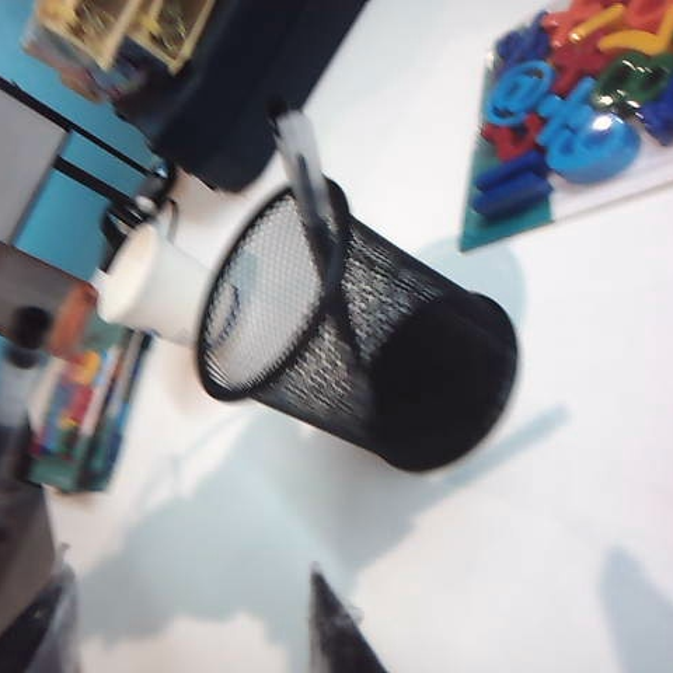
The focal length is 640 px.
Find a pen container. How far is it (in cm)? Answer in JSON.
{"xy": [345, 335], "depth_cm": 21.3}
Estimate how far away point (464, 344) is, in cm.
23.8
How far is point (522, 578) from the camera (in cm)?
21.4
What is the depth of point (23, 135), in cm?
236.5
